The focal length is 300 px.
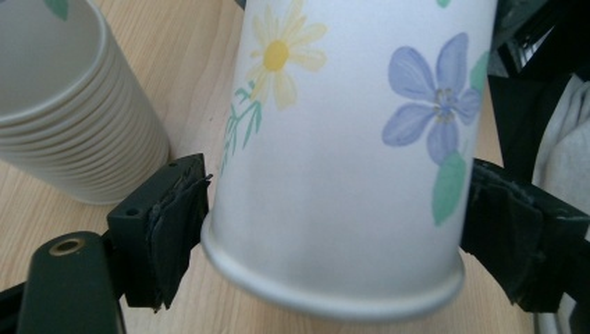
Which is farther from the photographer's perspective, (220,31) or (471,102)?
(220,31)

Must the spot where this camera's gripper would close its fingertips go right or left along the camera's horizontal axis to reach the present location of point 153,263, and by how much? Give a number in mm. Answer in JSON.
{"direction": "left", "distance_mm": 42}

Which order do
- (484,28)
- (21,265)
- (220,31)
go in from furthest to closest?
(220,31) > (21,265) > (484,28)

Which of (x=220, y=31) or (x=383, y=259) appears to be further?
(x=220, y=31)

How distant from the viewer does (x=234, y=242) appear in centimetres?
7.1

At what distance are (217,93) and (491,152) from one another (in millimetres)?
216

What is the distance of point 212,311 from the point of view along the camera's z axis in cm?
17.0

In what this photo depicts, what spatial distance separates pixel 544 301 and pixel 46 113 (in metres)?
0.16

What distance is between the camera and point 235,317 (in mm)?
170

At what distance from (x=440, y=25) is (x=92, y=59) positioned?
0.404ft

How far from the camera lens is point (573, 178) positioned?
193mm

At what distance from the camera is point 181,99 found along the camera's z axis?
0.736 ft

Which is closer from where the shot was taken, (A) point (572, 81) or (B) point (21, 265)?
(B) point (21, 265)

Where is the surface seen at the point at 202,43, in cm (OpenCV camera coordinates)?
(-7.6, -10.2, 24.8)

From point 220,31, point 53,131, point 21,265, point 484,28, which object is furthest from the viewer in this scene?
point 220,31

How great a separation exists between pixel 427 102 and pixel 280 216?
3.8cm

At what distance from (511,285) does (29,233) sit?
0.769 feet

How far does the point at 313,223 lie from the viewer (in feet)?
0.21

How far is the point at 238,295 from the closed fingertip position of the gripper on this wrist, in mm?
105

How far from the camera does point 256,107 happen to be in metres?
0.07

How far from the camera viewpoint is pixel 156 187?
76 millimetres

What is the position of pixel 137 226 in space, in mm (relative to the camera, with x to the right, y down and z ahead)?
(-33, 12, 64)

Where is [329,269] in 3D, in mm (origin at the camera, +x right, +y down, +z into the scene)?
(7, 21, 64)

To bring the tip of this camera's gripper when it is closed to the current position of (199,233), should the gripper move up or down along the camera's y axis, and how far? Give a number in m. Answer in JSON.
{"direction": "down", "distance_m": 0.017}

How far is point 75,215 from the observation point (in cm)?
18.4

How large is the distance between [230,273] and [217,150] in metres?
0.15

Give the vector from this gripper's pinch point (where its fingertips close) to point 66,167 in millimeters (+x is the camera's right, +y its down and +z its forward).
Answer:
(-117, -2, 29)
